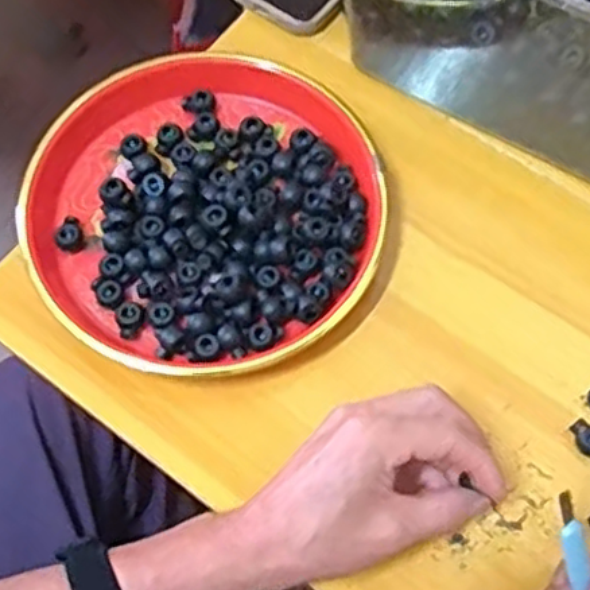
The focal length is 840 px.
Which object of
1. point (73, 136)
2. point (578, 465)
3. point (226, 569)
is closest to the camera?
point (226, 569)

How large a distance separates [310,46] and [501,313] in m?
0.224

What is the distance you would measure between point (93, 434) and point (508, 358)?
0.315 metres

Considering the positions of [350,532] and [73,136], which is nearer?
[350,532]

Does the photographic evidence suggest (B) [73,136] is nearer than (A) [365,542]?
No

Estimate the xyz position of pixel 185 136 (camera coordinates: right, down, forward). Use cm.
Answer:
(-7.1, -10.2, 54.5)

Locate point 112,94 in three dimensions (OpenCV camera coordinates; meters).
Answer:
(-0.119, -0.129, 0.546)

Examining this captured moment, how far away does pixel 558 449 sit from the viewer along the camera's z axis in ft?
1.568

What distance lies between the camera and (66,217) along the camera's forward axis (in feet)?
1.709

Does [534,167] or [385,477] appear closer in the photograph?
[385,477]

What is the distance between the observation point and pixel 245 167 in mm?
534

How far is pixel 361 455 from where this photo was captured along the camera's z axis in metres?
0.396

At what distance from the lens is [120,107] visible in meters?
0.550

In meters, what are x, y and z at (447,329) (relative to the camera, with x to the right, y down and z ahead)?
(0.092, 0.021, 0.510)

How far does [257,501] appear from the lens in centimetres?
41.4

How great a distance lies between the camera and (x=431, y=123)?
1.850 feet

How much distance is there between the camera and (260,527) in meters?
0.398

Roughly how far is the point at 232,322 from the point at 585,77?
0.877 feet

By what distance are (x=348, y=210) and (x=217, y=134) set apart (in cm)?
10.1

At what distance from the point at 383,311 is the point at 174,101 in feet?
0.646

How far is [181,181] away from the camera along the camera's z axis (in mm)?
527

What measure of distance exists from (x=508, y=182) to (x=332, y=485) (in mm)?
251

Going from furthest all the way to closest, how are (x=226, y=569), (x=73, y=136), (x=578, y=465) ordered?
1. (x=73, y=136)
2. (x=578, y=465)
3. (x=226, y=569)
